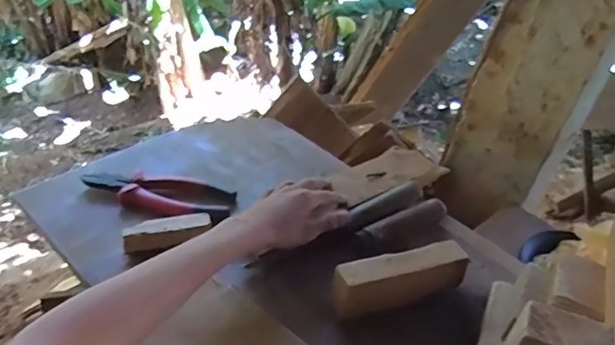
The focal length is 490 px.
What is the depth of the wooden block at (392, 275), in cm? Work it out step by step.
Edge pixels: (332, 295), (468, 261)
Physical span parallel to the image plane ≈ 13.9 cm
Span in pixels = √((468 − 332)² + (295 − 261)²) = 140 px
Depth = focal length × physical span / span in pixels = 490 × 13.9 / 140 = 48.6 cm
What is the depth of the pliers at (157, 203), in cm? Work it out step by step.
Edge pixels: (80, 178), (236, 203)
Physical span parallel to the image plane ≈ 19.0 cm
Span in pixels = √((236 − 80)² + (203 − 178)²) = 158 px
Depth = focal length × physical span / span in pixels = 490 × 19.0 / 158 = 58.9 cm
